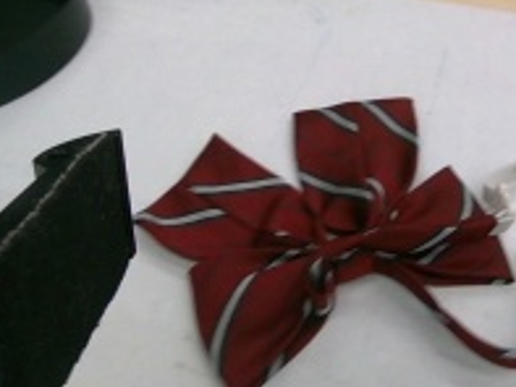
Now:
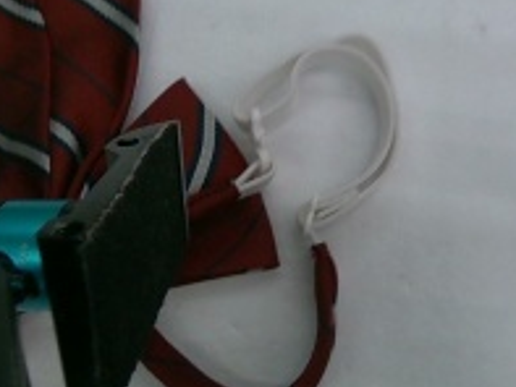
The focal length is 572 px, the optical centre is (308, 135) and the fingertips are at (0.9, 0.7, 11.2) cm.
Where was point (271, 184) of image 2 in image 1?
[506, 231]
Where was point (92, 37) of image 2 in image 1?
[388, 141]
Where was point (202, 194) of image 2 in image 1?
[469, 220]
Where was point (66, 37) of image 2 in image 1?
[371, 139]
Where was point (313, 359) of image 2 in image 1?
out of view
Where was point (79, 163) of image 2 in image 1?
[386, 202]
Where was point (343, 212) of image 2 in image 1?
out of view
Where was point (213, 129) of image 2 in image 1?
[469, 196]
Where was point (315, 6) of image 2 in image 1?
out of view
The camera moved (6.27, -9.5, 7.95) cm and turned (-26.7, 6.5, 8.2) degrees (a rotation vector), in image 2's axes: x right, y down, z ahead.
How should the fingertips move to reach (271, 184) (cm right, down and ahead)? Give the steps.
Same point in image 1: (506, 231)
Lens distortion: small
Without the rotation = (506, 231) rotated by (26.7, -6.5, -8.2) degrees = (434, -65)
Shift in y = -65 - 184 = -249 px
Pixels from centre = -65 - 135 = -200 px
Depth = (focal length · move down - pixels from centre · move ahead) / shift = (572 · (-9.5) - (-200) · 7.95) / (-249) = (-5434 - (-1590)) / (-249) = -3844 / (-249) = 15.4 cm
Right of the camera = (x - centre x) · depth / focal length = (271 - 308) · 15.4 / 572 = -1.0 cm
Down from the camera = (y - centre y) · depth / focal length = (184 - 135) · 15.4 / 572 = 1.3 cm
From the fingertips = (right, down, depth) - fingertips = (-1.0, 1.3, 15.4) - (0.9, 0.7, 11.2) = (-1.9, 0.6, 4.2) cm
Between the fingers? no
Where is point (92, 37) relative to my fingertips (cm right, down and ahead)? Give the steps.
Same point in image 1: (388, 141)
Lens distortion: small
Without the rotation = (388, 141) rotated by (26.7, -6.5, -8.2) degrees = (306, -152)
Shift in x = 306 - 92 = 214 px
Pixels from centre = 306 - 308 = -2 px
Depth = (focal length · move right - pixels from centre · move ahead) / shift = (572 · 6.27 - (-2) · 7.95) / 214 = (3586.44 - (-15.9)) / 214 = 3602.34 / 214 = 16.8 cm
Right of the camera = (x - centre x) · depth / focal length = (92 - 308) · 16.8 / 572 = -6.3 cm
Down from the camera = (y - centre y) · depth / focal length = (37 - 135) · 16.8 / 572 = -2.9 cm
From the fingertips = (right, down, depth) - fingertips = (-6.3, -2.9, 16.8) - (0.9, 0.7, 11.2) = (-7.2, -3.6, 5.6) cm
Between the fingers? no
